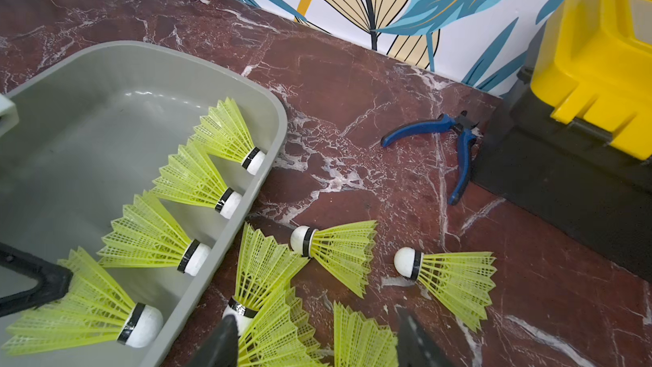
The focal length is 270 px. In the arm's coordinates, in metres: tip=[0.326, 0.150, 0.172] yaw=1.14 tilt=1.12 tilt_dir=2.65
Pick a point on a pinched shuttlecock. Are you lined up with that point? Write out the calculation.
Pinched shuttlecock: at (340, 245)
Going straight down, the gripper lands at: (297, 360)
Gap right in the image ≈ 0.033 m
Gap up in the image ≈ 0.078 m
Image right, in the arm's axes = (cos(yaw), sin(yaw)) = (cos(1.14), sin(1.14)) = (0.418, 0.909)
Image up, in the arm's axes = (-sin(yaw), cos(yaw)) = (-0.909, 0.418)
Move = gap right × image right + gap up × image up = 0.033 × (0.418, 0.909) + 0.078 × (-0.909, 0.418) = (-0.057, 0.063) m
New position = tip + move = (0.326, 0.150) + (-0.057, 0.063) = (0.269, 0.213) m
Length of the move = √((-0.057)² + 0.063²) = 0.085 m
Lined up (within 0.02 m)? 0.085 ≥ 0.02, so no
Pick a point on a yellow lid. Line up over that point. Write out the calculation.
Yellow lid: at (622, 68)
Going straight down, the gripper lands at: (297, 360)
Gap right in the image ≈ 0.220 m
Gap up in the image ≈ 0.161 m
Image right, in the arm's axes = (cos(yaw), sin(yaw)) = (cos(1.14), sin(1.14)) = (0.418, 0.909)
Image up, in the arm's axes = (-sin(yaw), cos(yaw)) = (-0.909, 0.418)
Move = gap right × image right + gap up × image up = 0.220 × (0.418, 0.909) + 0.161 × (-0.909, 0.418) = (-0.054, 0.267) m
New position = tip + move = (0.326, 0.150) + (-0.054, 0.267) = (0.272, 0.417) m
Length of the move = √((-0.054)² + 0.267²) = 0.272 m
Lined up already (within 0.02 m)? 0.272 ≥ 0.02, so no
